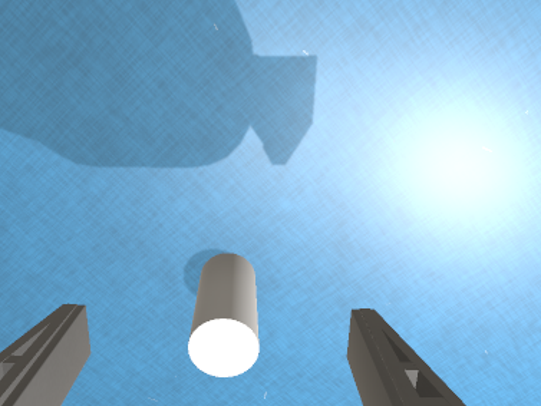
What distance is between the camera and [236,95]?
25.2 cm

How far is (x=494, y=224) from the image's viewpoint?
0.286m

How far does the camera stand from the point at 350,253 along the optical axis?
0.941 ft

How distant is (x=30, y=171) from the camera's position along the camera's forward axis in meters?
0.259

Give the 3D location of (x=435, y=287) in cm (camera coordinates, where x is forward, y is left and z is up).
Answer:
(29.8, -10.5, -5.5)

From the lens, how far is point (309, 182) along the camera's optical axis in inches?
10.65

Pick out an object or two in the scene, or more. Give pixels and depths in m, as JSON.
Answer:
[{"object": "cylinder", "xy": [226, 317], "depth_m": 0.214}]

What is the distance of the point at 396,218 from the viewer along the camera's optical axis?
11.06 inches

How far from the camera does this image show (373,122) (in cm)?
26.2

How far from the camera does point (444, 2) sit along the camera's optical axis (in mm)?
244

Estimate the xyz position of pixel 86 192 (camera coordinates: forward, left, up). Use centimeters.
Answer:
(26.5, 10.6, 0.5)
